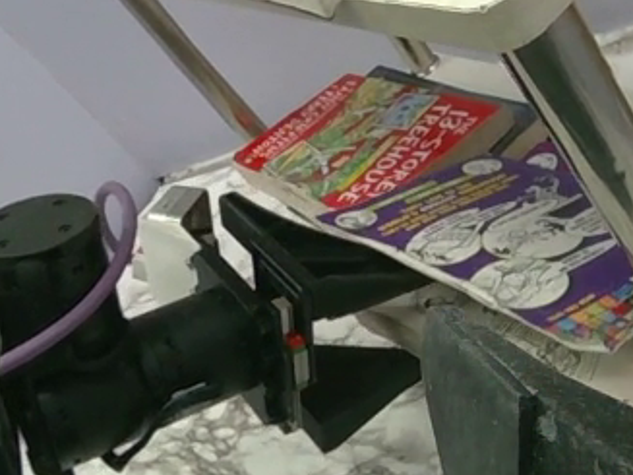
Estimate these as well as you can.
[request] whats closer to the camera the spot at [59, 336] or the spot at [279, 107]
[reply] the spot at [59, 336]
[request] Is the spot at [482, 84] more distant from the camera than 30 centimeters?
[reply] yes
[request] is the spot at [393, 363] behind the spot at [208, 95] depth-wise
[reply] no
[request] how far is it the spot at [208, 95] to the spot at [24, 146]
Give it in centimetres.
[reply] 42.8 centimeters
